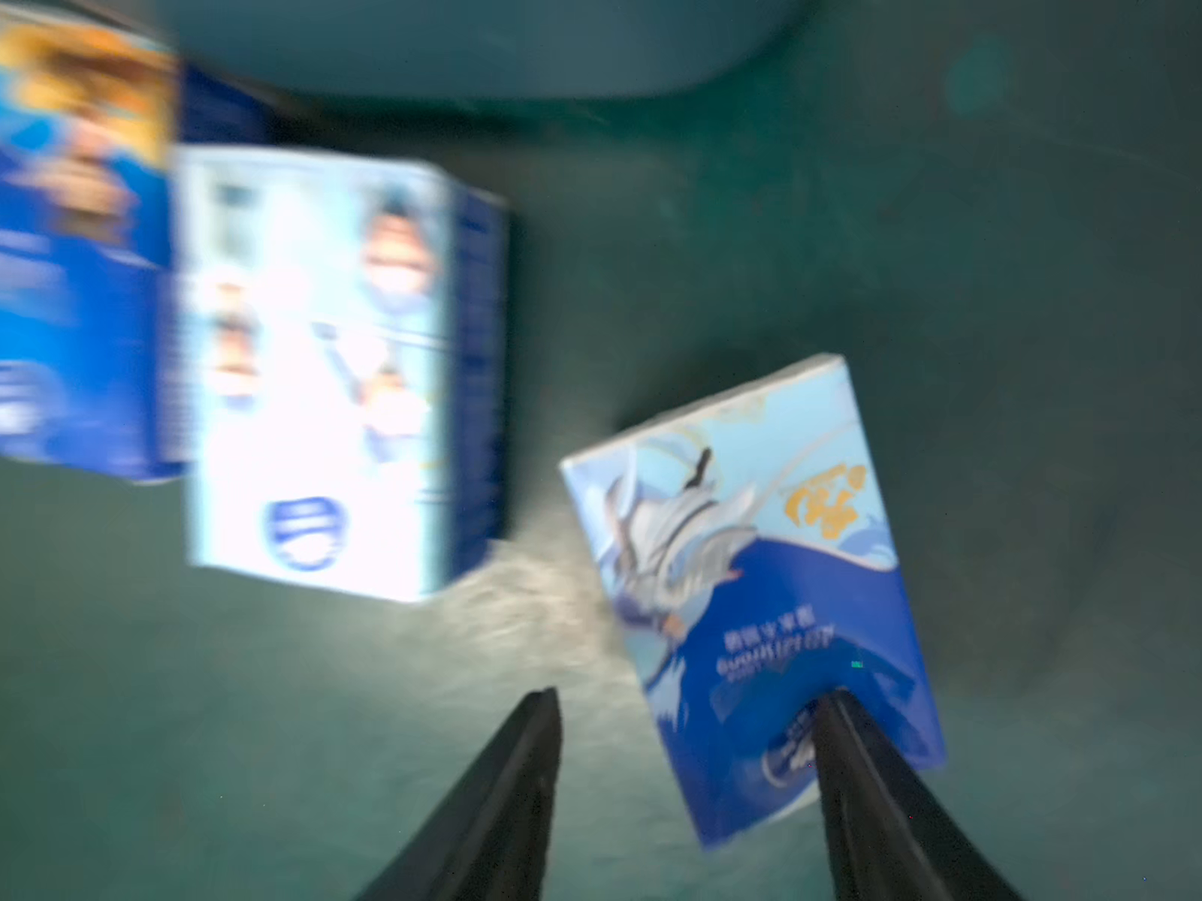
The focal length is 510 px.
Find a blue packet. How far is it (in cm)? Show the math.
Pixel: (728, 501)
Opposite edges: (628, 651), (896, 553)
Size in the image = √((896 − 628)² + (651 − 553)²) = 285 px
Real size ≈ 4.7 cm
Depth = focal length × real size ÷ size in the image = 510 × 4.7 ÷ 285 = 8.4 cm
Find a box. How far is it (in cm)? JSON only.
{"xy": [67, 101], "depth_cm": 8.5}
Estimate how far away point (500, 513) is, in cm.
11.7
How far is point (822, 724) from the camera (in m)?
0.09
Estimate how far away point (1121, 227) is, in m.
0.10
